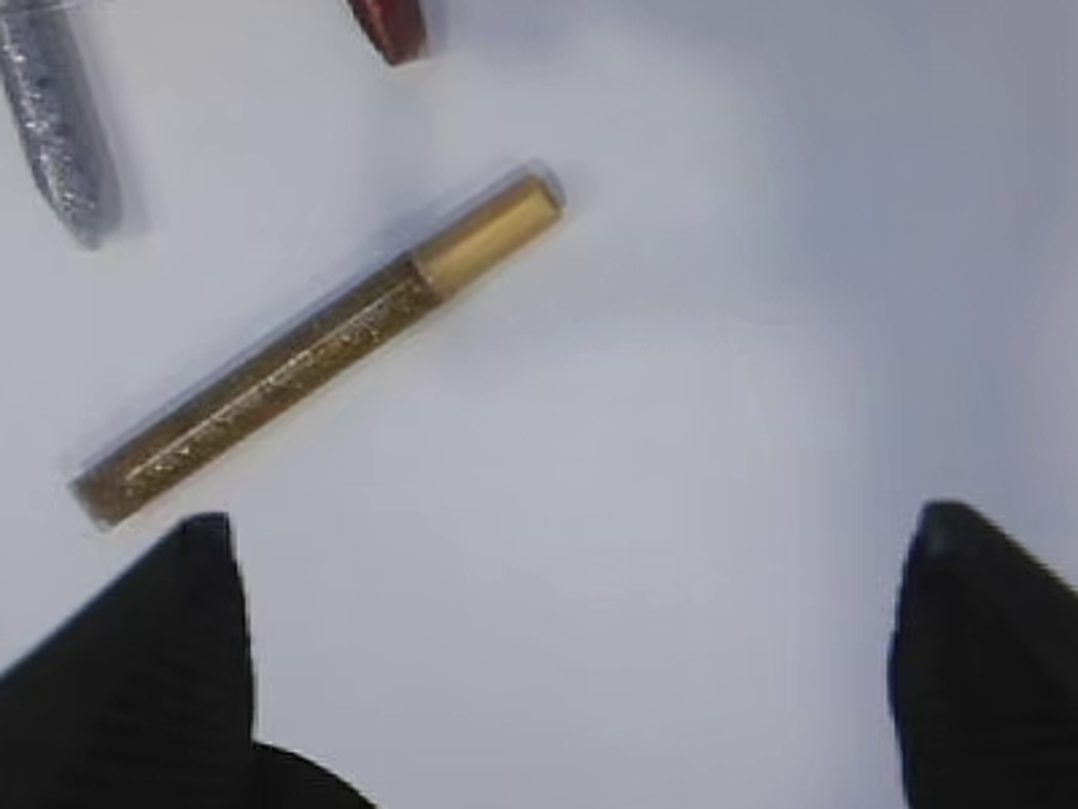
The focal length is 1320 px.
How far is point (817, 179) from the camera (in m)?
0.29
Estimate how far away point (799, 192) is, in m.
0.29
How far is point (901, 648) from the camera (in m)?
0.12
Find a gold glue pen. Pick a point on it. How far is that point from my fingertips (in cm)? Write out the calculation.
Where the fingertips would meet: at (567, 545), depth ≈ 12.1 cm
Gold glue pen: at (300, 360), depth ≈ 29.1 cm
Forward = object depth − fingertip depth = 29.1 − 12.1 = 17.0 cm
Right of the fingertips ≈ -6.0 cm
Down from the fingertips ≈ -0.5 cm
Straight-line distance = √(forward² + right² + down²) = √(17.0² + (-6.0)² + (-0.5)²) = 18.0 cm
